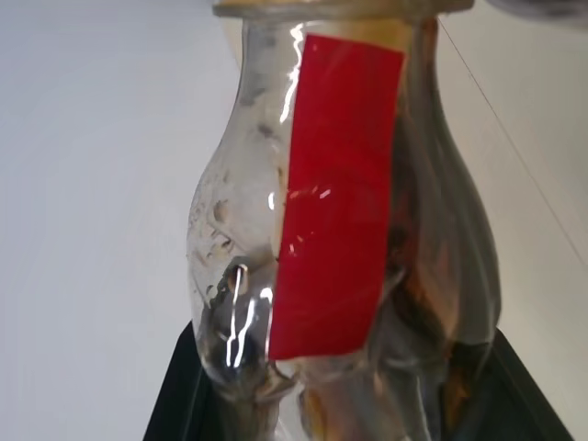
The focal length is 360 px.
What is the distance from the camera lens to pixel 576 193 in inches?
8.67

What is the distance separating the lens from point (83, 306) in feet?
1.240

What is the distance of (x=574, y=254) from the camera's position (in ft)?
0.753

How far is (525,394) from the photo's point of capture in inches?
2.57

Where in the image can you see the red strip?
(335,197)

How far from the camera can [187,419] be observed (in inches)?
2.44

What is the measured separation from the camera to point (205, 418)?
0.061 metres

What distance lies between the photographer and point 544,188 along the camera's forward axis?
23.6cm

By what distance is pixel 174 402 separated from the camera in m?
0.063

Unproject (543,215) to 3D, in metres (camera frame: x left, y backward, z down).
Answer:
(-0.168, -0.240, -0.006)

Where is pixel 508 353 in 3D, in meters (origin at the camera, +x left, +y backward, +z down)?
(-0.045, -0.075, 0.027)
